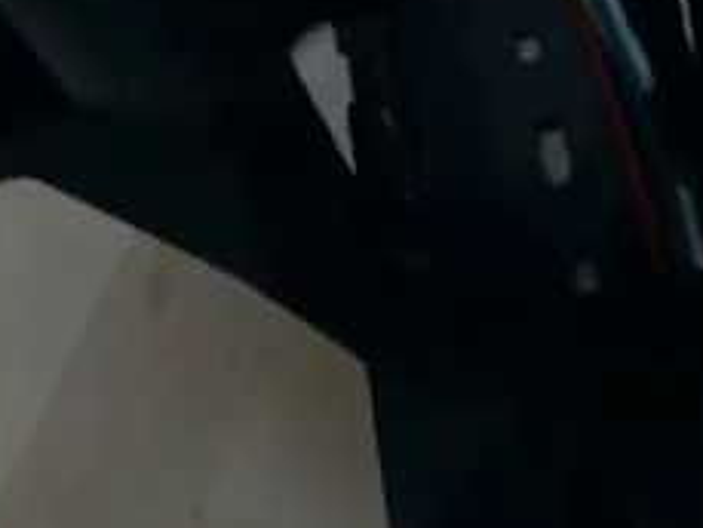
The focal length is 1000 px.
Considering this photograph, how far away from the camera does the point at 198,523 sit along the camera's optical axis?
0.583ft

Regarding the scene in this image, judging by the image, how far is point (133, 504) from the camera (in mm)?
184

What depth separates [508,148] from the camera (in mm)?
120

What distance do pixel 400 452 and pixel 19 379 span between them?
0.378 ft

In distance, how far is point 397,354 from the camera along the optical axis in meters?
0.119

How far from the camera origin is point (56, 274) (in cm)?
21.5

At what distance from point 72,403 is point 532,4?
4.83 inches

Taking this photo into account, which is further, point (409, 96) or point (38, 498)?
point (38, 498)

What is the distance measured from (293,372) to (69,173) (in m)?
0.081

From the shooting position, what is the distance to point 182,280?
0.202 meters

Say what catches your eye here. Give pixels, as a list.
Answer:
- cables [609, 93]

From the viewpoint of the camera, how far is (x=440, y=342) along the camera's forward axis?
0.117 meters

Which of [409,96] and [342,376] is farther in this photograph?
[342,376]

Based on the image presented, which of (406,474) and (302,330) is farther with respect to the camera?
(302,330)

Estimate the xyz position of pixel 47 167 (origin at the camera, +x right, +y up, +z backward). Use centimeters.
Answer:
(-3.2, 1.0, -11.0)

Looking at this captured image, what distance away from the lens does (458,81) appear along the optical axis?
0.406 ft

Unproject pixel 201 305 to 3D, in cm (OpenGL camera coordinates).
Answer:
(-2.8, -0.8, -19.8)
